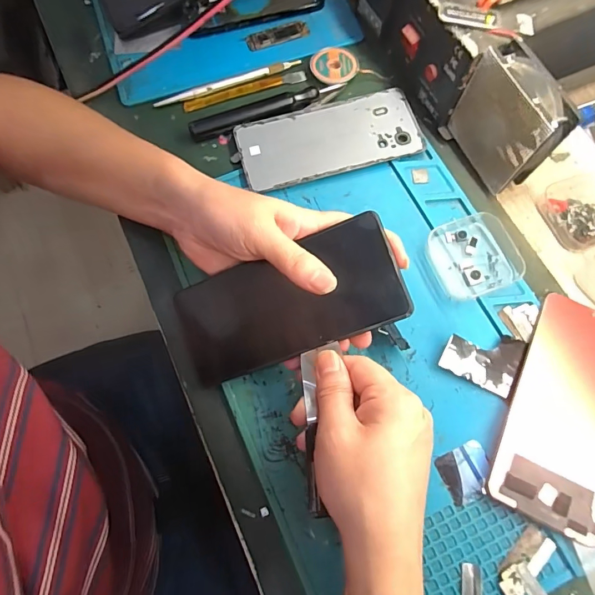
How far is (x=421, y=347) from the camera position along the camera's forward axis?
12.31 inches

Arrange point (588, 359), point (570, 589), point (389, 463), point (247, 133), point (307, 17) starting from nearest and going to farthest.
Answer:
point (389, 463) → point (570, 589) → point (588, 359) → point (247, 133) → point (307, 17)

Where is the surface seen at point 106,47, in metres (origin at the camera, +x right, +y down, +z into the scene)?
(-0.195, -0.255, 0.414)

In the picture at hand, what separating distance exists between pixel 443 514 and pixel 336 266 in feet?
0.601

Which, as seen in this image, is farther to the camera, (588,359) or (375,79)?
(375,79)

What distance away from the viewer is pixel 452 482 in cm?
28.2

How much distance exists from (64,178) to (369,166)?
0.254 meters

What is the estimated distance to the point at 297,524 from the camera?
10.78 inches

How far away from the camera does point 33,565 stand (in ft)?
0.999

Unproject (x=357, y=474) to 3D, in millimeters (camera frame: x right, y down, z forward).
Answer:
(32, 93, 213)

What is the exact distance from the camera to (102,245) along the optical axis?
46.32 inches

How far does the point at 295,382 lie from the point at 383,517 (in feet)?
0.393

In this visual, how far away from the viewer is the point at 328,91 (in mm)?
391

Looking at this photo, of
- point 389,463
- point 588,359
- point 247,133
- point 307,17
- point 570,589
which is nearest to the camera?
point 389,463

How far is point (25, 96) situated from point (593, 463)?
1.646 ft

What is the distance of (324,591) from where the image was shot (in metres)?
0.257

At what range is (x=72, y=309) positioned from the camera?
3.750ft

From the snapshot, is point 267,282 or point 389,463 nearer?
point 389,463

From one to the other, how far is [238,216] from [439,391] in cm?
19.3

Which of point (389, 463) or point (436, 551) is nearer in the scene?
point (389, 463)

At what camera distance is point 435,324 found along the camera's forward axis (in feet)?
1.047

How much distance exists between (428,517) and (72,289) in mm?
1159

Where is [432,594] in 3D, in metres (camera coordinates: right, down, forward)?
(0.087, 0.191, 0.261)
